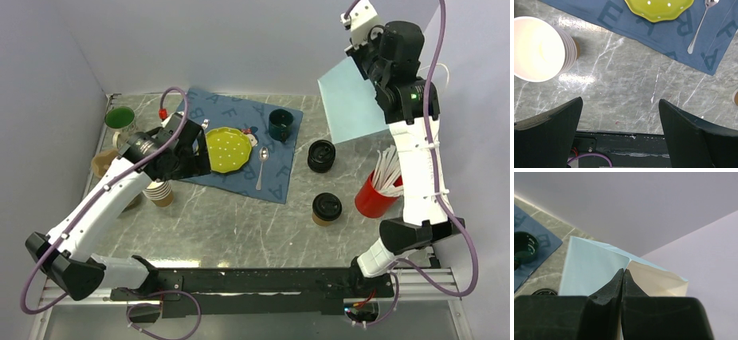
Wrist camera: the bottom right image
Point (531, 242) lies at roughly 18.4 inches from the camera.
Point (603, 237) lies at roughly 26.3 inches from the camera.
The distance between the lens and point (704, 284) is 15.8 inches.
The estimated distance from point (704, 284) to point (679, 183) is 11.7 inches.
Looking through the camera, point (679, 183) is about 15.0 inches away.
